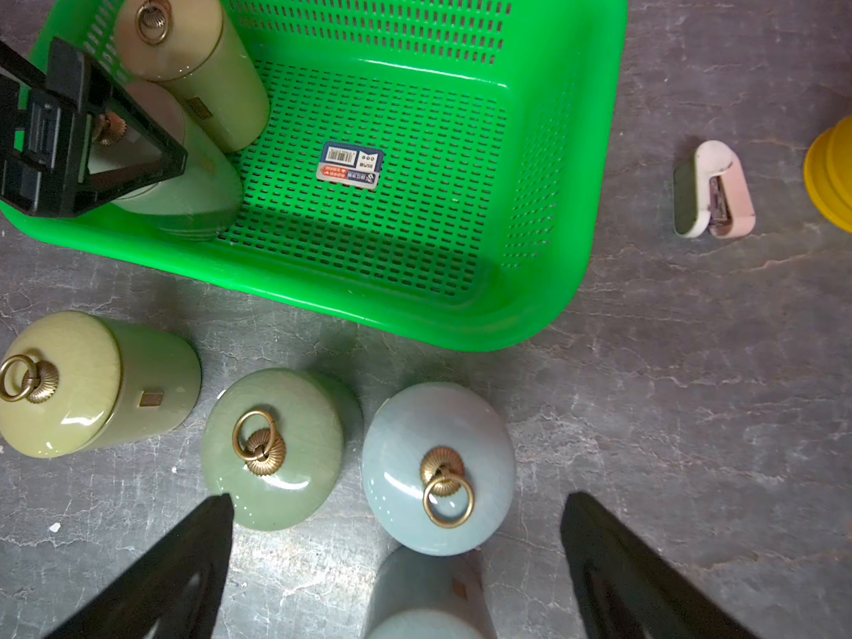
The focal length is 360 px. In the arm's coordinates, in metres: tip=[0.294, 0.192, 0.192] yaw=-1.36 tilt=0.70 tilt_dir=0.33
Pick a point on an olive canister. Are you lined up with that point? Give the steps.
Olive canister: at (282, 418)
Spot straight below the gripper: (410, 464)
Gap right in the picture ≈ -0.068 m
Gap up in the picture ≈ 0.020 m
Picture right, in the arm's axes = (cos(yaw), sin(yaw)) = (cos(-1.36), sin(-1.36)) = (0.209, -0.978)
Picture up, in the arm's axes = (-sin(yaw), cos(yaw)) = (0.978, 0.209)
Move = gap right · picture right + gap up · picture up = -0.068 · (0.209, -0.978) + 0.020 · (0.978, 0.209) = (0.005, 0.071) m
Target = tip + move = (0.294, 0.192) + (0.005, 0.071) = (0.299, 0.263) m
Length of the move = √(0.005² + 0.071²) = 0.071 m
Lined up (within 0.02 m)? 0.071 ≥ 0.02, so no
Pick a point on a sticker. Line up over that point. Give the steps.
Sticker: at (350, 165)
Spot straight below the gripper: (410, 464)
Gap right in the picture ≈ -0.057 m
Gap up in the picture ≈ 0.218 m
Picture right, in the arm's axes = (cos(yaw), sin(yaw)) = (cos(-1.36), sin(-1.36)) = (0.209, -0.978)
Picture up, in the arm's axes = (-sin(yaw), cos(yaw)) = (0.978, 0.209)
Move = gap right · picture right + gap up · picture up = -0.057 · (0.209, -0.978) + 0.218 · (0.978, 0.209) = (0.201, 0.101) m
Target = tip + move = (0.294, 0.192) + (0.201, 0.101) = (0.495, 0.293) m
Length of the move = √(0.201² + 0.101²) = 0.225 m
Lined up to begin with (within 0.02 m)? 0.225 ≥ 0.02, so no
